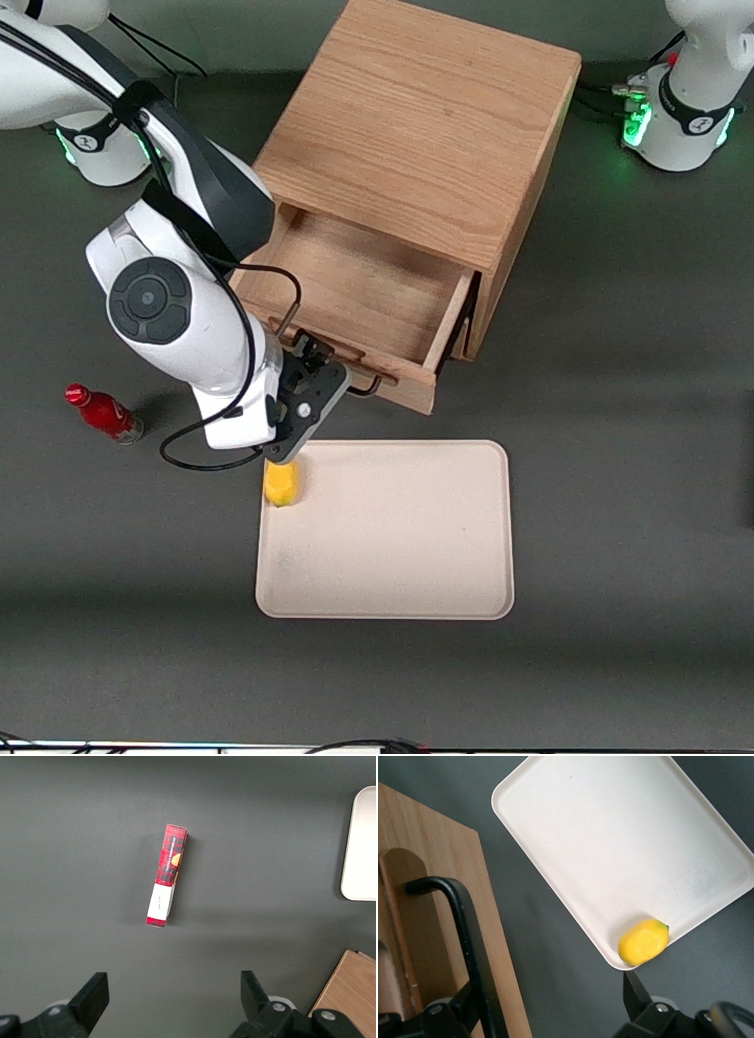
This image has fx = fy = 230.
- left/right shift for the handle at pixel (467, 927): 0.043 metres to the left
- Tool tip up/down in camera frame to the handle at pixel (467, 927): up
